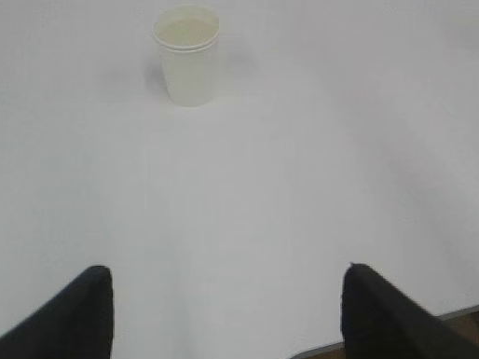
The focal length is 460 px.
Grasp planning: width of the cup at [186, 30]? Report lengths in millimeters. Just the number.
52
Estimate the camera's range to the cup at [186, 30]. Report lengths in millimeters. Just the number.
460
